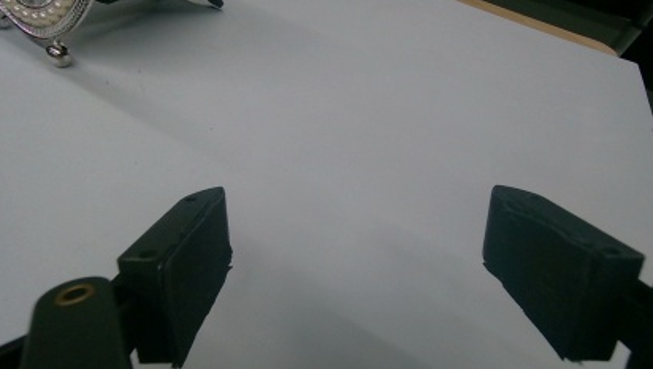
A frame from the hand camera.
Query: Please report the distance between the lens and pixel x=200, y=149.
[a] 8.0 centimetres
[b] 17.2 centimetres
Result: b
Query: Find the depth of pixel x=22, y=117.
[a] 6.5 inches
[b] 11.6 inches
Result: a
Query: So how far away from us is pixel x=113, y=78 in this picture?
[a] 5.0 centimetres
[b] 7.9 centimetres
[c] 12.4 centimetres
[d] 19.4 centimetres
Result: d
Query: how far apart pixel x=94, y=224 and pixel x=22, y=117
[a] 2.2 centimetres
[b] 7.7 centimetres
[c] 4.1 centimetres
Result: b
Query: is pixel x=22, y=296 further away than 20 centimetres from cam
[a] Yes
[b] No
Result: b
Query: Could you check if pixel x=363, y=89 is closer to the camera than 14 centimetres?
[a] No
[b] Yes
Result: a
